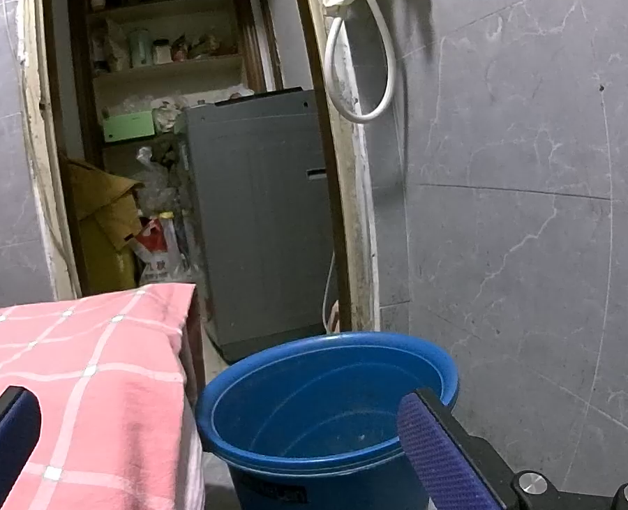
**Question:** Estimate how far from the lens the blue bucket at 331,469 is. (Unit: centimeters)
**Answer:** ~29.4 centimeters

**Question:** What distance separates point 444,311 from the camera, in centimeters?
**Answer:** ~94.2 centimeters

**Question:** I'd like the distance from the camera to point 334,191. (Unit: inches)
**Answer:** ~43.3 inches

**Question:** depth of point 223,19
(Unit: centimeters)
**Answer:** ~201.6 centimeters

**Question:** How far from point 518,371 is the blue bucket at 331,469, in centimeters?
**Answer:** ~55.7 centimeters

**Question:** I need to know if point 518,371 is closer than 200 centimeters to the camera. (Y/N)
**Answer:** Y

